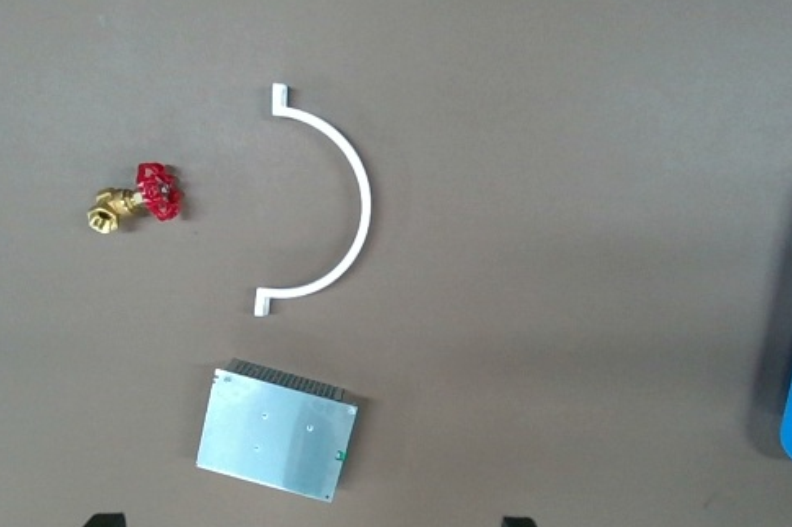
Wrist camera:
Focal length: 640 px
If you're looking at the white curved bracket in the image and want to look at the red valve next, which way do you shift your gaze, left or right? left
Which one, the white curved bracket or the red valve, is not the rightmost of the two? the red valve
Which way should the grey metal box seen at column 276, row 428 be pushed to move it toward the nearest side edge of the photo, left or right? left
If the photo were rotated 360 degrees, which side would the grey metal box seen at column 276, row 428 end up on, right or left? left
